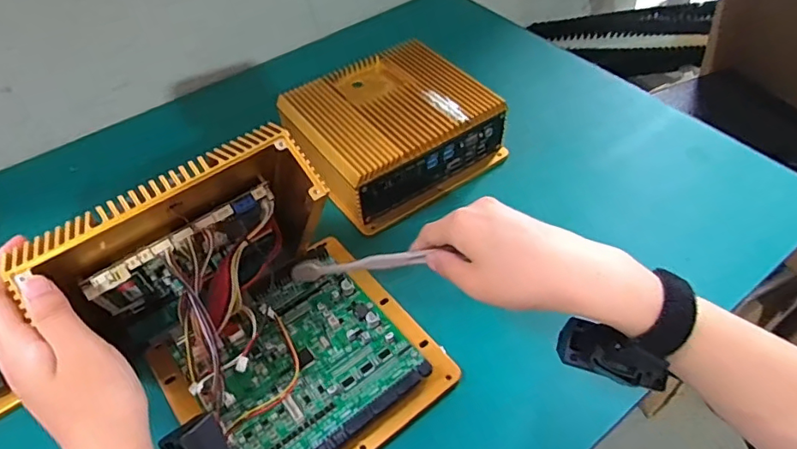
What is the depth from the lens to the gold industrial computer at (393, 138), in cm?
55.5
